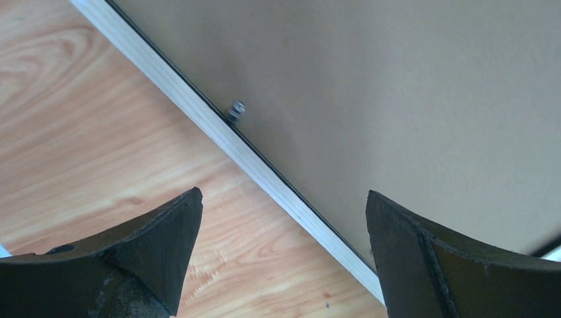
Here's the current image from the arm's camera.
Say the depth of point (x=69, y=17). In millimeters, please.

175 mm

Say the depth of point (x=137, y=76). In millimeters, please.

191 mm

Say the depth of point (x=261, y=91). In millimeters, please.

198 mm

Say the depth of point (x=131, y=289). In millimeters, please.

80 mm

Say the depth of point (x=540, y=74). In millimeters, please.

220 mm

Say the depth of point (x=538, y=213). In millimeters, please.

269 mm

